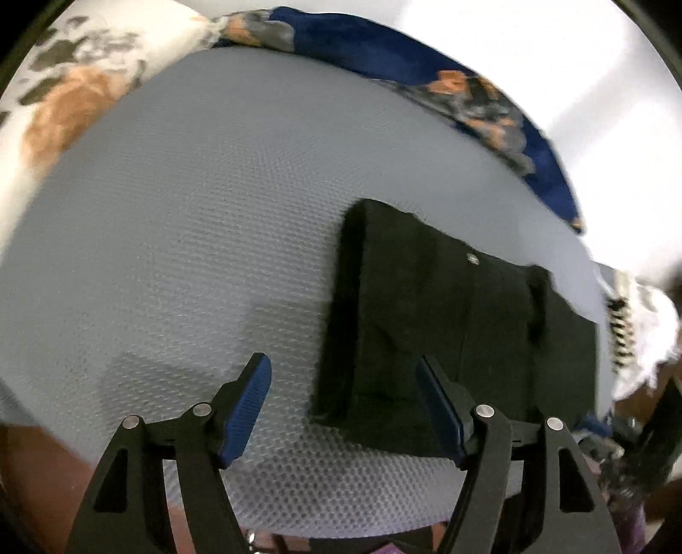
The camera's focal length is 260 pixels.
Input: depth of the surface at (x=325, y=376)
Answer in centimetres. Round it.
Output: Approximately 16 cm.
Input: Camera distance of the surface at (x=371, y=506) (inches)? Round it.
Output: Approximately 6 in.
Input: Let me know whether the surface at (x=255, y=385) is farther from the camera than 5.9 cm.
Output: Yep.
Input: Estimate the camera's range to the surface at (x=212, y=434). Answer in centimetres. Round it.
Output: Approximately 6 cm.
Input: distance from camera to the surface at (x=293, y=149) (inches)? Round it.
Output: Approximately 9 in.
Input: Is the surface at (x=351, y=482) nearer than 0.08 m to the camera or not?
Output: Nope.
